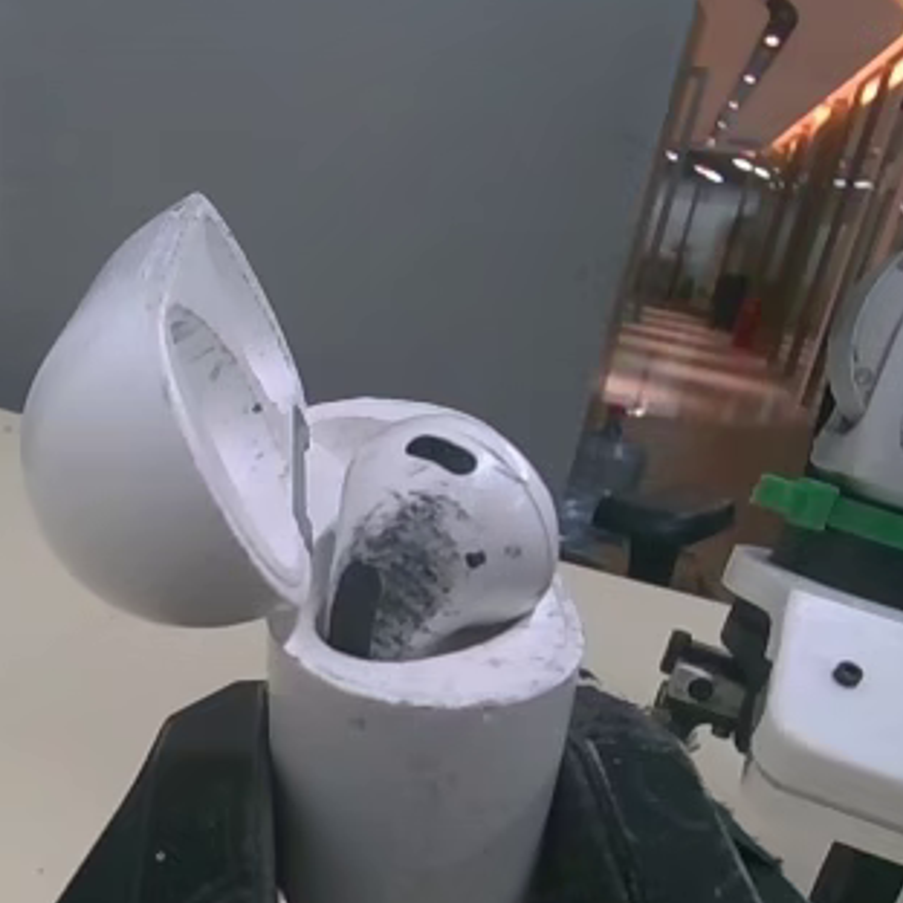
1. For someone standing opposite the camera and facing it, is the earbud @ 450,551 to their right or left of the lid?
left
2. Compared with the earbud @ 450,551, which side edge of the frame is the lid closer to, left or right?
left
